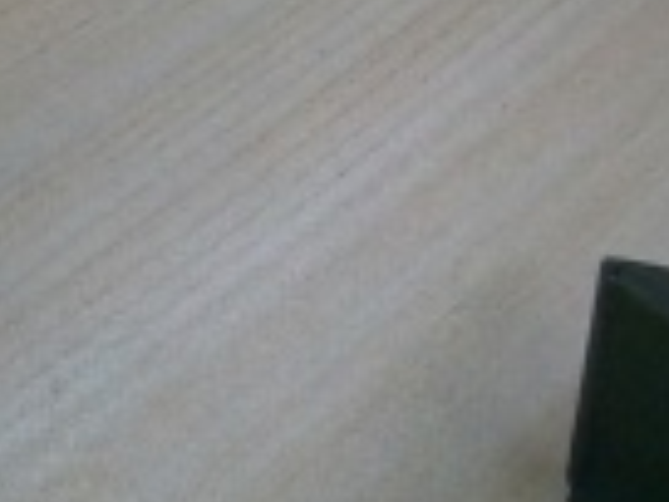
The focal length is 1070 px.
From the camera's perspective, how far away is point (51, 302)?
0.113 meters

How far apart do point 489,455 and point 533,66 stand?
0.053 metres

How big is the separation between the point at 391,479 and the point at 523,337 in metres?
0.023

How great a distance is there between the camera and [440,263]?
0.127 meters

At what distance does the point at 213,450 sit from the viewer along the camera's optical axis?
110 millimetres

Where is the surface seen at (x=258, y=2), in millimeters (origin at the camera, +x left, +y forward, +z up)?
(10, 140, 32)

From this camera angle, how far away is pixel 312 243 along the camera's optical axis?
124mm

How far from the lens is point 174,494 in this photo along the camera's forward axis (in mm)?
107

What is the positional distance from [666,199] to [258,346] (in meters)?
0.053

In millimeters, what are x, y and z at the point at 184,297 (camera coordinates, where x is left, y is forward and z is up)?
(17, 117, -5)

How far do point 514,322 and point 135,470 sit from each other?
0.045 metres

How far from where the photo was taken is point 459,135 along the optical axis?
136 mm

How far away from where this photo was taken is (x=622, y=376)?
0.092 meters

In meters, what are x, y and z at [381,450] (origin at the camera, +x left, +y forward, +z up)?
(-0.004, 0.114, -0.021)

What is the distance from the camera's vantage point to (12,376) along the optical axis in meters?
0.108

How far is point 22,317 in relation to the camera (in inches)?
4.40

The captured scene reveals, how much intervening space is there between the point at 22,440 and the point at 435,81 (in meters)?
0.069
